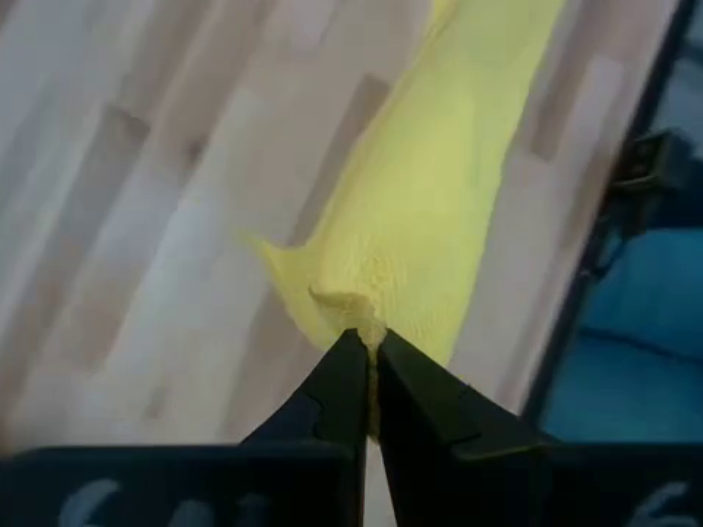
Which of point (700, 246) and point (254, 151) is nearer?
point (254, 151)

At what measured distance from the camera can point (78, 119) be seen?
348 millimetres

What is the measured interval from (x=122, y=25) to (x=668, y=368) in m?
0.73

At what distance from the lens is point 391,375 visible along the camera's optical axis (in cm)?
8.2

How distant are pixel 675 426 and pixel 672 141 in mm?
393

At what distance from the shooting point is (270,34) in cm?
38.3

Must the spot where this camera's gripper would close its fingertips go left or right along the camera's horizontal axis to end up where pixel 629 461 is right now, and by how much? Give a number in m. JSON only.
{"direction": "right", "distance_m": 0.017}

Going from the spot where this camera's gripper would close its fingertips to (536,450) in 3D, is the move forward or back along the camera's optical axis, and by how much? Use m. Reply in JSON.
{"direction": "back", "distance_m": 0.071}

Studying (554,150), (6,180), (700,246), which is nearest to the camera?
(6,180)

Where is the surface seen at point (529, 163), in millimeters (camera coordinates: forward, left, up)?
(421, -153, 87)

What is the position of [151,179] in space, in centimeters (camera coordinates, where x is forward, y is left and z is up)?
(35.6, 15.4, 6.5)

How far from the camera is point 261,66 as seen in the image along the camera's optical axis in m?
0.38

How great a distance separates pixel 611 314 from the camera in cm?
63.0

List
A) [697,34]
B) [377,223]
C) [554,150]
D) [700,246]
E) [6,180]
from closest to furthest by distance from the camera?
[377,223] → [6,180] → [554,150] → [697,34] → [700,246]

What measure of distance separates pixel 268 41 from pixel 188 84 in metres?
0.07

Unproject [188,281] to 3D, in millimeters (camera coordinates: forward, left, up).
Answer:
(355, 125, -14)

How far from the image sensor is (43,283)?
0.33m

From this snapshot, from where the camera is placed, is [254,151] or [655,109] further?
[655,109]

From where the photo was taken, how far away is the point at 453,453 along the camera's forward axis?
0.06 meters

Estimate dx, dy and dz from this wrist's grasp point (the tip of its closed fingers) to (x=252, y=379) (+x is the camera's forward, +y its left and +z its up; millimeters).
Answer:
(248, 79, -69)

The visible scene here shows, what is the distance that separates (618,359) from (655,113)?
32.8 cm

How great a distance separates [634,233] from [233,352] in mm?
334

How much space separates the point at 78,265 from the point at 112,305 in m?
0.04

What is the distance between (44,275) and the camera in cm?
33.4

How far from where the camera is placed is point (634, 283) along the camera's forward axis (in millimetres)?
624

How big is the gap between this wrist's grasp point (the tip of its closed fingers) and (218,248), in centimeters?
27.5

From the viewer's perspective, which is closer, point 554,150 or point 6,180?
point 6,180
